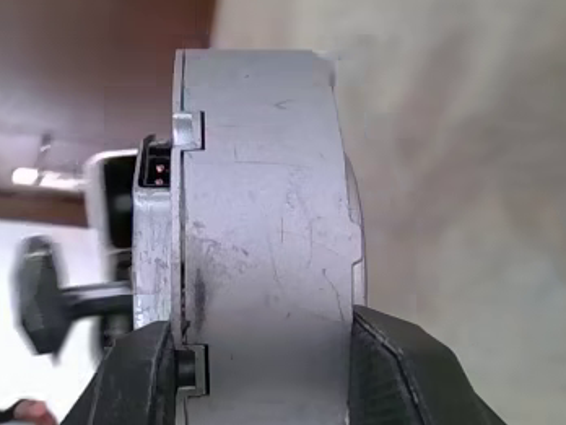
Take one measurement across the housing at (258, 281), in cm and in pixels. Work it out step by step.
Physical span ~ 2.9 cm
Endpoints: (173, 281), (361, 281)
Span in pixels = 361 - 173 = 188 px
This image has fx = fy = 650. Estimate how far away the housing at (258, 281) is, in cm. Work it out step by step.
Depth = focal length * physical span / span in pixels = 650 * 2.9 / 188 = 10.0 cm
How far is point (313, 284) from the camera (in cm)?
9.7
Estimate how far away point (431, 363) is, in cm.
7.7
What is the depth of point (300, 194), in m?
0.104
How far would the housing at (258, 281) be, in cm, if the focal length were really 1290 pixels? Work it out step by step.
Depth = focal length * physical span / span in pixels = 1290 * 2.9 / 188 = 19.9 cm
